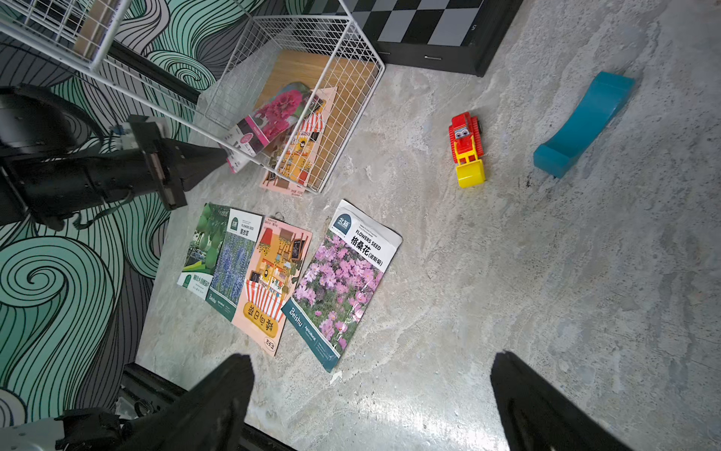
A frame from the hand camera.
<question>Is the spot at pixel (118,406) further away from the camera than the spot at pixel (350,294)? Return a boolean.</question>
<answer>True</answer>
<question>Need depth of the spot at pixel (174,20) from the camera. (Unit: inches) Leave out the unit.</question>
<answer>23.5</answer>
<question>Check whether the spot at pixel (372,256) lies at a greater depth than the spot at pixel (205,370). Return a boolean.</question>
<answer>False</answer>
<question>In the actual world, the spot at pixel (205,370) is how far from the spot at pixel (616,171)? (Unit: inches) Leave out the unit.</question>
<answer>23.7</answer>
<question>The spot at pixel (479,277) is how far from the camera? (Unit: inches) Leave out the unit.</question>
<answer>9.4</answer>
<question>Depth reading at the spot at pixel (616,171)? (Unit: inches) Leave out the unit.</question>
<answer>7.9</answer>
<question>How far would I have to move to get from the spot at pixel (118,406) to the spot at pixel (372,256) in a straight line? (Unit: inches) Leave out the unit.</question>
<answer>29.2</answer>
